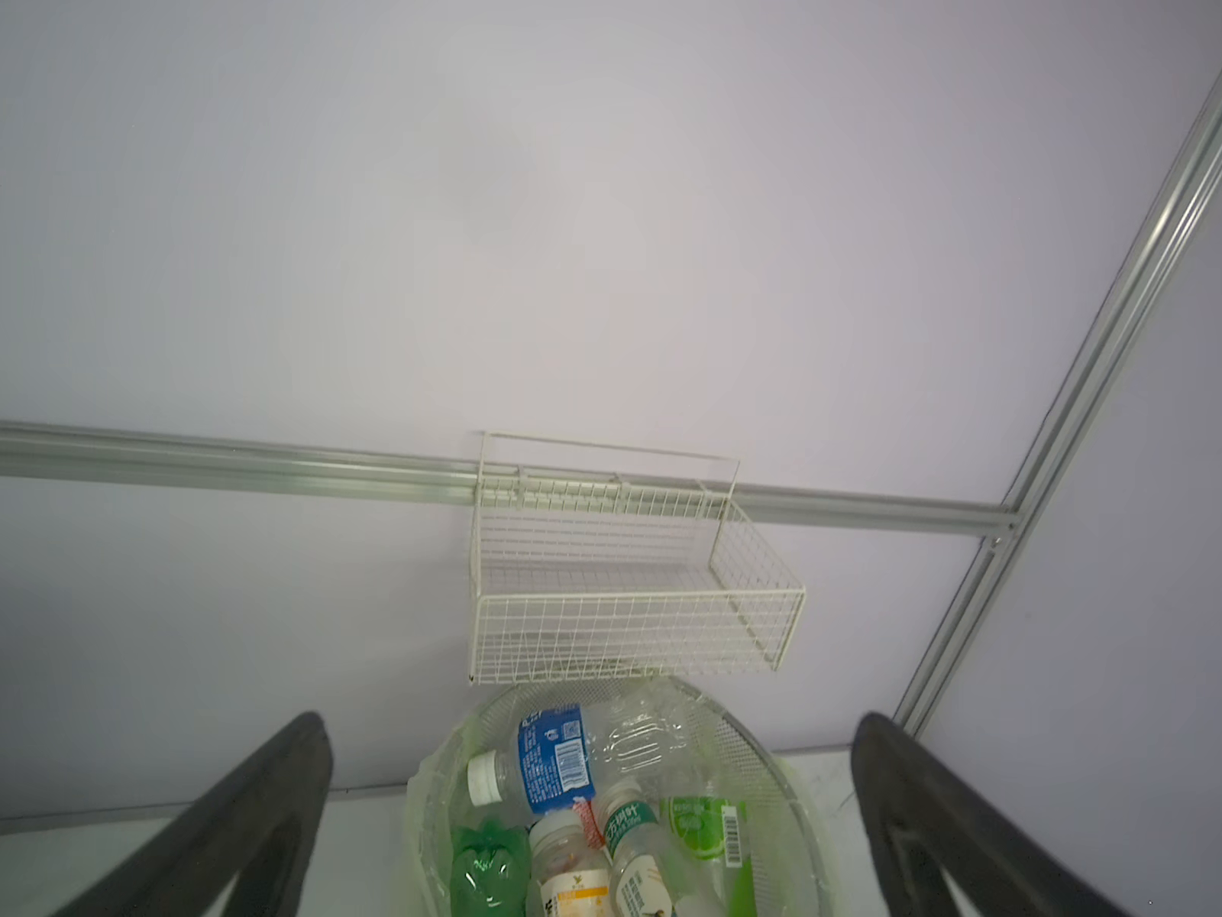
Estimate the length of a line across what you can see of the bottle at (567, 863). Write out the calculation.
Actual size: about 5.2 cm
Opposite edges: (531, 864), (607, 862)
Apparent size = sqrt((607 - 531)^2 + (864 - 862)^2) = 76 px
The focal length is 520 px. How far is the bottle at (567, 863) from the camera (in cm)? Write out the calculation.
Distance from the camera = focal length * actual size / apparent size = 520 * 5.2 / 76 = 35.6 cm
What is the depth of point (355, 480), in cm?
45.8
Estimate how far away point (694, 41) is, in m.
0.397
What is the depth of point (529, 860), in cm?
36.1
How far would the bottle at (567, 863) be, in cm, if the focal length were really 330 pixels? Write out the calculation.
Distance from the camera = focal length * actual size / apparent size = 330 * 5.2 / 76 = 22.6 cm
